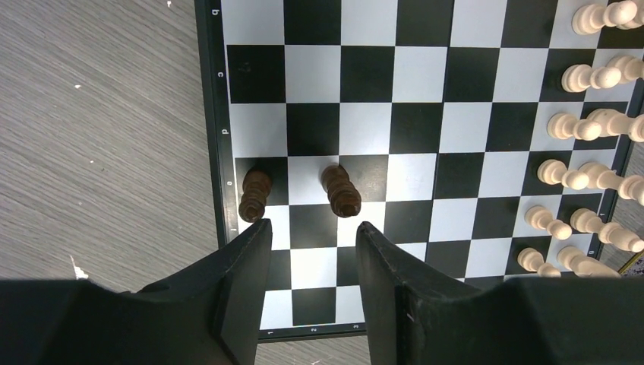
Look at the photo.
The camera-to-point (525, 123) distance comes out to 20.9 centimetres.
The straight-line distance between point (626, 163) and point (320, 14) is 23.1 centimetres.
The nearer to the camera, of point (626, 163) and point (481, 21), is point (481, 21).
